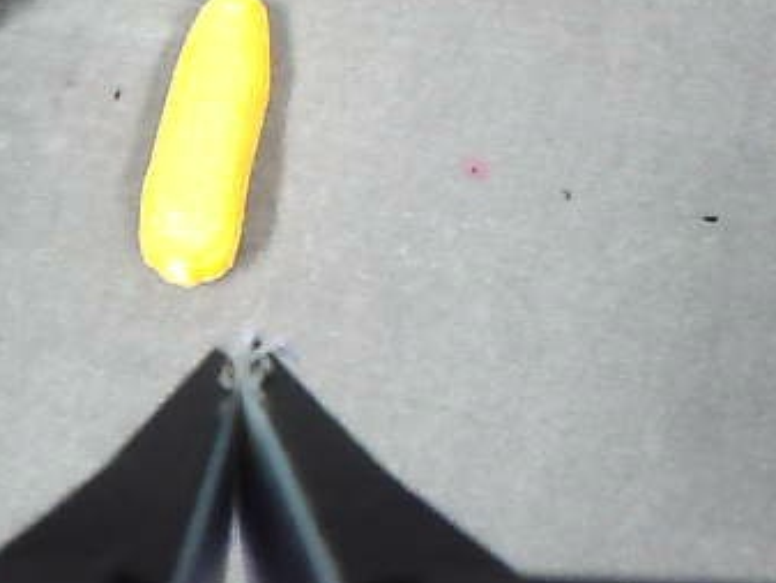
What is the forward (approach-axis) distance from the jaw tips to the corn? Roughly is fine.
Answer:
About 27 centimeters
Is it a move to the right to line the TCP up with the corn?
Answer:
No
